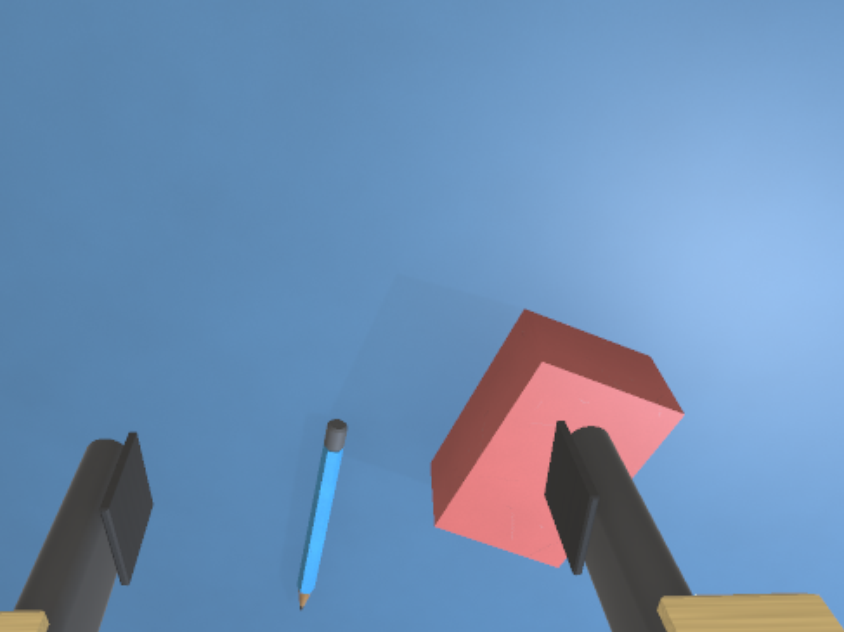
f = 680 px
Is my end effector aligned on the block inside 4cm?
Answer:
No.
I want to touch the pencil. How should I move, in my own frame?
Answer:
Left: 0.7cm, down: 13.6cm, forward: 11.8cm.
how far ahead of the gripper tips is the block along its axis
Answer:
About 9.0cm.
